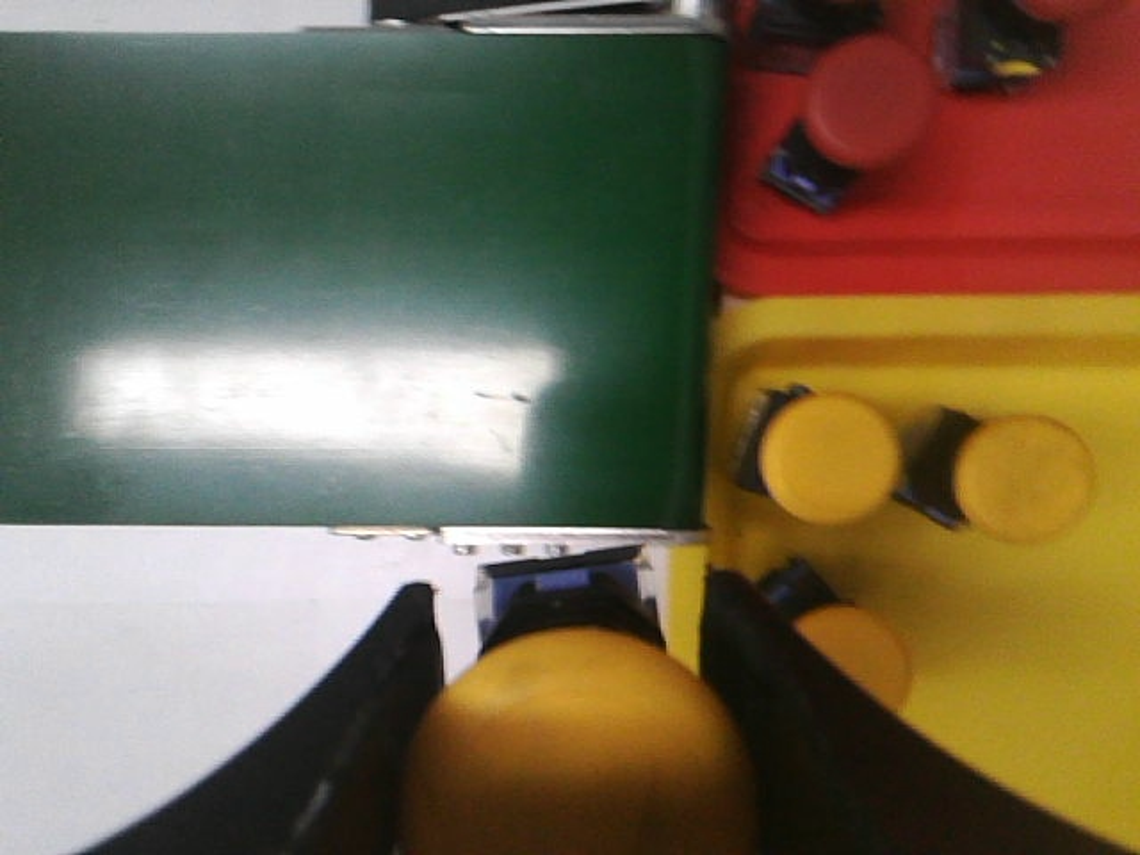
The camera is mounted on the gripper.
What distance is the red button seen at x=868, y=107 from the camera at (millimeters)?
250 mm

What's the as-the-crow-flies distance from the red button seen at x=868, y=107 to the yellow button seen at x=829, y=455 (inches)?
3.9 in

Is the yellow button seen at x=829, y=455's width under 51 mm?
Yes

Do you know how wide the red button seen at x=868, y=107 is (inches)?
1.4 in

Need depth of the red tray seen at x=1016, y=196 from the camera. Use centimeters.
32.3 cm

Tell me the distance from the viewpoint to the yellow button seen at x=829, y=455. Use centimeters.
24.8 cm

